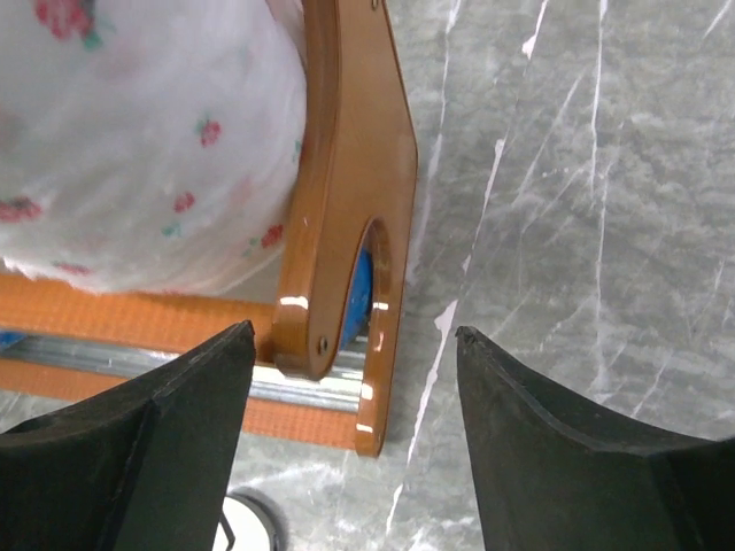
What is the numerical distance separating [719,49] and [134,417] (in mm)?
383

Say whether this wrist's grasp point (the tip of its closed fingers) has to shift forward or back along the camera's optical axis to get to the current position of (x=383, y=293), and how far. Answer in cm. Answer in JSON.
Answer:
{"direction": "forward", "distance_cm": 12.0}

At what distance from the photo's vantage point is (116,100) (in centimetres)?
8.4

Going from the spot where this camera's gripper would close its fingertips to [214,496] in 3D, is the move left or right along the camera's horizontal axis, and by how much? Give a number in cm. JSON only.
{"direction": "left", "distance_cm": 3.1}

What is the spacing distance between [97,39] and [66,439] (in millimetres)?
59

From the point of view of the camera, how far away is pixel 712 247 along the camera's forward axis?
0.286 meters

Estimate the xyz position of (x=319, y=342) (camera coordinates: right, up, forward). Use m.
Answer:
(-0.015, -0.021, 0.157)

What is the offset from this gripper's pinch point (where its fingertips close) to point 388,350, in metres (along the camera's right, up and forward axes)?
(0.017, -0.024, 0.131)

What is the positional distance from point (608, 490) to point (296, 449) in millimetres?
278

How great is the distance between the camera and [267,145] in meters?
0.131

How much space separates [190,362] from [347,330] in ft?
0.516

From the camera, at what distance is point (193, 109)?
10.1 centimetres

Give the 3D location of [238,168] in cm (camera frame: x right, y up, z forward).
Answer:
(-3.2, 2.7, 12.4)

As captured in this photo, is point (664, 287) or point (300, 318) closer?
point (300, 318)

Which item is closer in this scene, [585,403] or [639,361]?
[585,403]

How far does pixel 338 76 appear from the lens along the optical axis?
14.8 cm

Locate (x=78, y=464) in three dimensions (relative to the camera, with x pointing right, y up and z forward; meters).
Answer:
(-0.037, -0.024, 0.063)

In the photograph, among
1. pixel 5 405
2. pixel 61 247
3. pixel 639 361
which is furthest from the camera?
pixel 5 405

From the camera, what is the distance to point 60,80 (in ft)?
0.247

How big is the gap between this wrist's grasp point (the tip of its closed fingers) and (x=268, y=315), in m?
0.030

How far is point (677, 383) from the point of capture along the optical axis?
275 millimetres

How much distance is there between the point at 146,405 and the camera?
3.36 inches

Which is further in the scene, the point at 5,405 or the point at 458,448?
the point at 5,405

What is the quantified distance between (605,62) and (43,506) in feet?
1.203

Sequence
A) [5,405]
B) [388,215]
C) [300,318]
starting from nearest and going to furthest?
1. [300,318]
2. [388,215]
3. [5,405]

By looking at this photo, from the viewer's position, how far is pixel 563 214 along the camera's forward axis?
1.006ft

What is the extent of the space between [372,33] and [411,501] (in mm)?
246
